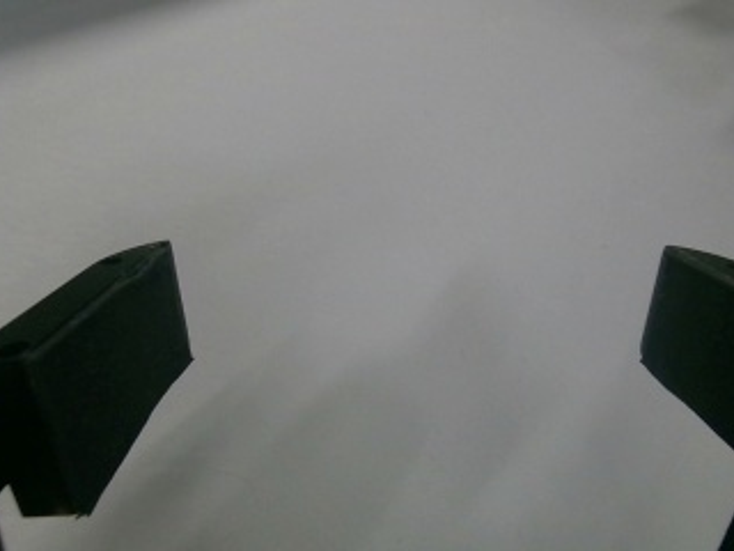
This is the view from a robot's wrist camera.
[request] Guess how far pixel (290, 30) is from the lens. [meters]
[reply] roughly 0.204 meters
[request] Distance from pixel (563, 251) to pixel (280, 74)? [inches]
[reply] roughly 4.8 inches
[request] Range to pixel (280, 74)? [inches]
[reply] roughly 7.4 inches
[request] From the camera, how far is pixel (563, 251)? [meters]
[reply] roughly 0.164 meters
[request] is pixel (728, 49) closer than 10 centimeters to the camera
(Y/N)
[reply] N
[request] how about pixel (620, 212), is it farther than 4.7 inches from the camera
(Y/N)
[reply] Y
